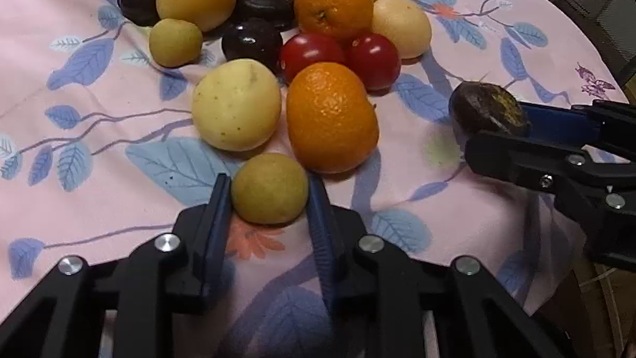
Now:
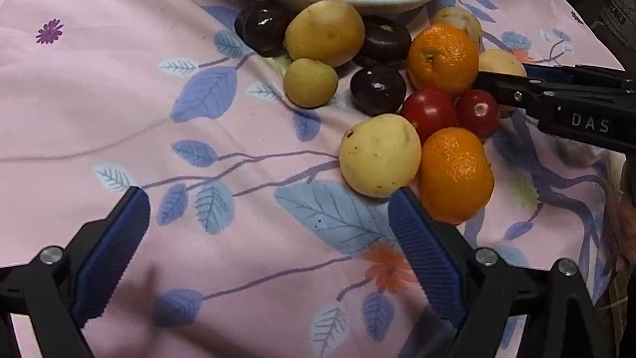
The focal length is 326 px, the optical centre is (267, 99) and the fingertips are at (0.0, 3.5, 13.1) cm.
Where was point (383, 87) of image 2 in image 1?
[254, 41]
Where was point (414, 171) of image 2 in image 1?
[270, 115]
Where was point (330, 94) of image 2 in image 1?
[196, 52]
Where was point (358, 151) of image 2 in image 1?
[201, 97]
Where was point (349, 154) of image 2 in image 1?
[194, 102]
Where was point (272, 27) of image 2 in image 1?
out of view
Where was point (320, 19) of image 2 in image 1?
out of view
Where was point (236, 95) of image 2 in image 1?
[111, 63]
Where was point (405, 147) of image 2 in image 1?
[249, 88]
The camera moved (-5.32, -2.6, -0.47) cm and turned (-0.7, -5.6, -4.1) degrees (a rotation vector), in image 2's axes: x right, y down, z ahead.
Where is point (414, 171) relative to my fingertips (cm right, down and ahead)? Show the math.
In image 1: (270, 115)
Lens distortion: too large to triangulate
Depth ≈ 13.2 cm
Right of the camera ≈ 6.5 cm
Down from the camera ≈ 3.2 cm
From the fingertips = (right, down, depth) − fingertips = (6.5, 3.2, 13.2) − (0.0, 3.5, 13.1) = (6.5, -0.3, 0.1) cm
If I closed now, would that point be between the fingertips? no
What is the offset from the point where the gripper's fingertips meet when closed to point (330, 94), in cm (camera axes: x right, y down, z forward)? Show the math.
In image 1: (196, 52)
Lens distortion: small
Without the rotation = (196, 52) rotated by (0.7, 5.6, 4.1) degrees = (232, 45)
Disparity in x = 232 − 330 = -98 px
Pixels from centre = 232 − 267 = -35 px
Depth = (focal length × move right − pixels from centre × move ahead) / disparity = (326 × (-5.32) − (-35) × (-0.47)) / (-98) = (-1734.32 − 16.45) / (-98) = -1750.77 / (-98) = 17.9 cm
Right of the camera = (x − centre x) × depth / focal length = (330 − 267) × 17.9 / 326 = 3.5 cm
Down from the camera = (y − centre y) × depth / focal length = (94 − 99) × 17.9 / 326 = -0.3 cm
From the fingertips = (right, down, depth) − fingertips = (3.5, -0.3, 17.9) − (0.0, 3.5, 13.1) = (3.5, -3.8, 4.8) cm
If I closed now, would that point be between the fingertips? no
